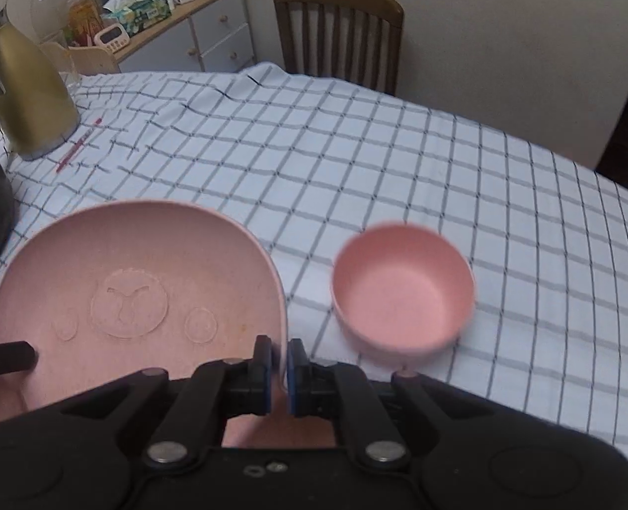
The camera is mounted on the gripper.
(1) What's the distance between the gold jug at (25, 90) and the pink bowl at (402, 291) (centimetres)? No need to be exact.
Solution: 62 cm.
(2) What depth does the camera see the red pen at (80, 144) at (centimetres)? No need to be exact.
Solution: 50 cm.
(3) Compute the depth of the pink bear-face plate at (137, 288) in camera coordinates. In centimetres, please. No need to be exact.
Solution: 19 cm.
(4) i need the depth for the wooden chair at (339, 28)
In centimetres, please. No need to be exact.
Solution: 100 cm.
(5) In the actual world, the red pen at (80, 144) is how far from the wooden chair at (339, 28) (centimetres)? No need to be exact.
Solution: 87 cm.
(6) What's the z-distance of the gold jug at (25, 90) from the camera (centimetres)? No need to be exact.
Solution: 42 cm.
